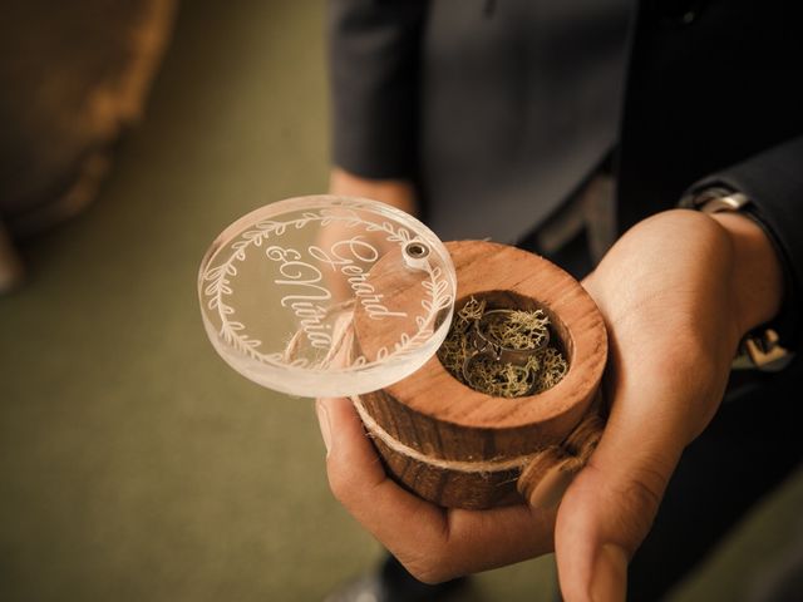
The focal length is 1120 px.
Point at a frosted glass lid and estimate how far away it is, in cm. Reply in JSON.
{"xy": [326, 295], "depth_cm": 34.9}
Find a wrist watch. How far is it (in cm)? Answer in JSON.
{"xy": [762, 336], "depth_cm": 41.5}
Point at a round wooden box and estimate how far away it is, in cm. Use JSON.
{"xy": [481, 424], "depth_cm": 31.0}
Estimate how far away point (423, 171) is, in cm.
54.9
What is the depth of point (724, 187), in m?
0.412
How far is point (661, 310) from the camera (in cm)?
35.4
